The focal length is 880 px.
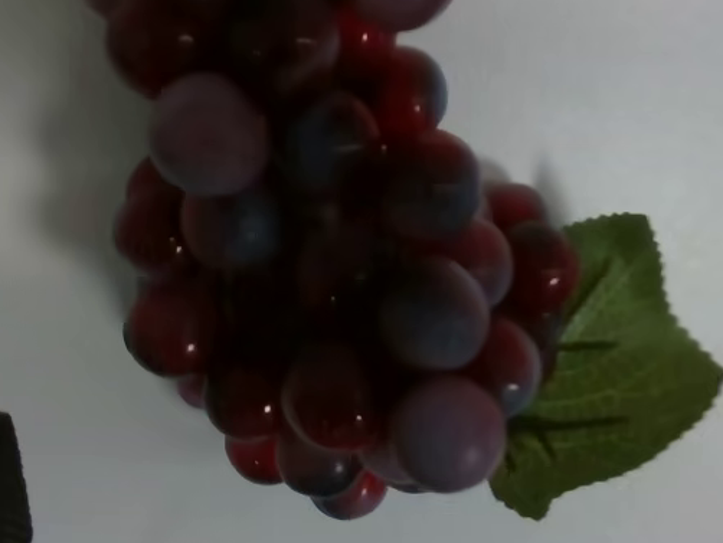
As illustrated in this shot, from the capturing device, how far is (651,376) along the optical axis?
197 mm

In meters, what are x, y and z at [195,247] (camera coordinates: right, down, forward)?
(-0.028, -0.004, 0.149)

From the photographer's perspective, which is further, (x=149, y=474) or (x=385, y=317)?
(x=149, y=474)

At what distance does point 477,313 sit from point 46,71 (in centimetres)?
10.1

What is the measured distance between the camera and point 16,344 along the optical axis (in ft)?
0.639

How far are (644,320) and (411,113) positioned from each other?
0.080 m

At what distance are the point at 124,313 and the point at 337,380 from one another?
0.078m

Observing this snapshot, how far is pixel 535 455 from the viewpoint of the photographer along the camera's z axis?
20.1 cm

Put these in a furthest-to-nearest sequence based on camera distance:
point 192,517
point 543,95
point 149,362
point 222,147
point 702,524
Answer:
point 702,524 > point 192,517 > point 543,95 > point 149,362 > point 222,147

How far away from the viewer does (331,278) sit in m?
0.146

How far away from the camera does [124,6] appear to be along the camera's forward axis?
138 millimetres

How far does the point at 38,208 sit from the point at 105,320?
0.029m

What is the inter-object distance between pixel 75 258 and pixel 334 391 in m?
0.082

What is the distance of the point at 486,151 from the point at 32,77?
9.8 centimetres

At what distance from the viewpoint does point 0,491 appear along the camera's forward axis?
113 millimetres

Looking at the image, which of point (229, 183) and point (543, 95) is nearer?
point (229, 183)

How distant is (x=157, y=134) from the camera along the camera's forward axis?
0.129 meters

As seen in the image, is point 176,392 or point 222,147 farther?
point 176,392

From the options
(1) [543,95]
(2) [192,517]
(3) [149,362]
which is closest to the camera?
(3) [149,362]

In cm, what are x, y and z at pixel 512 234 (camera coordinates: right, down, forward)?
(3.0, -0.7, 17.5)

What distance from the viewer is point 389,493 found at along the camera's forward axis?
0.750ft

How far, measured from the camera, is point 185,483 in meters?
0.216

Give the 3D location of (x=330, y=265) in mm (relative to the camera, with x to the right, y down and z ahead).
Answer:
(-5, -1, 147)
